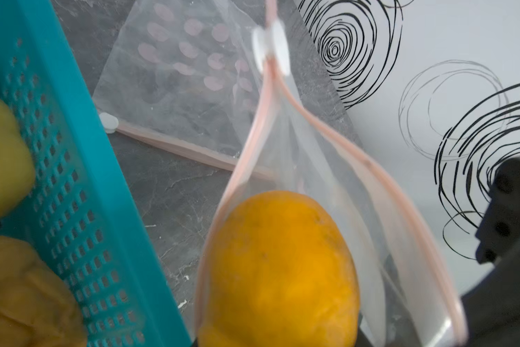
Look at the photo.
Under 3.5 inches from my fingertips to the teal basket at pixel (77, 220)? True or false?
false
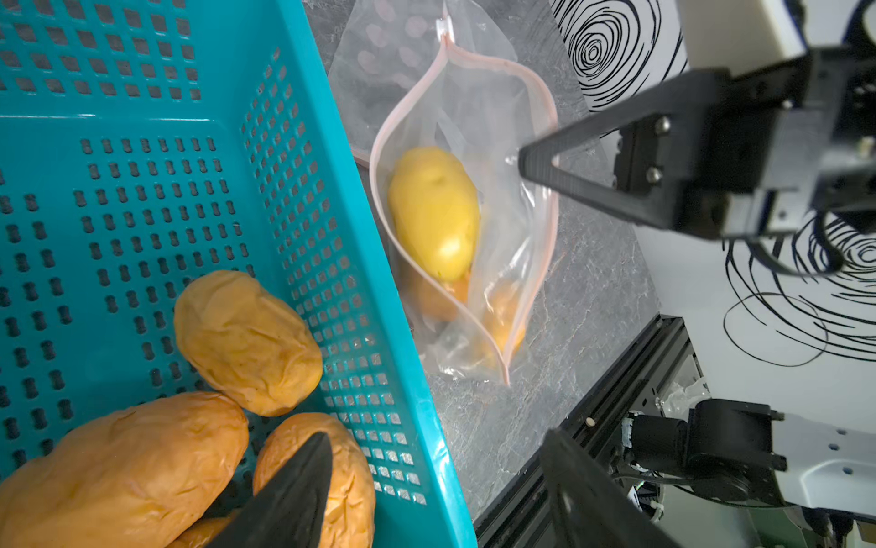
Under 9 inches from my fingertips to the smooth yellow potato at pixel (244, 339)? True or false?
true
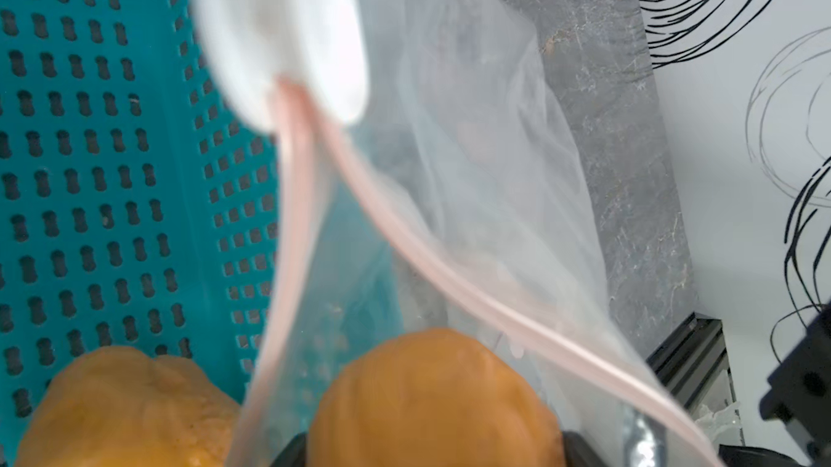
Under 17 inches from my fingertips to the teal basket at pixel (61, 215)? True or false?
true
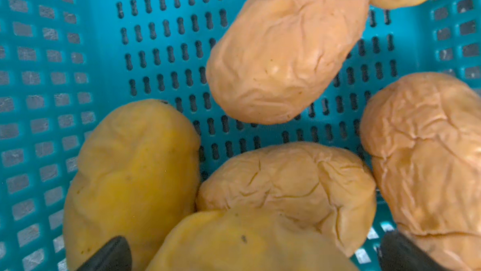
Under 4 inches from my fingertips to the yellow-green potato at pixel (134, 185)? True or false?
true
